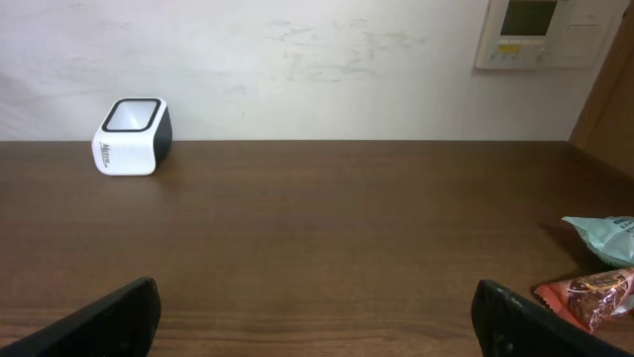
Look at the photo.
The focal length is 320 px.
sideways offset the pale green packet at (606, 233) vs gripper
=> Maybe 303 millimetres to the right.
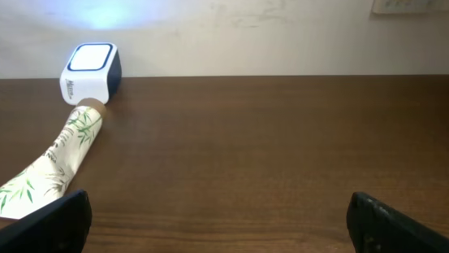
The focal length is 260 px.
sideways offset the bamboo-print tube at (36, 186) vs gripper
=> Maybe 195 millimetres to the left.
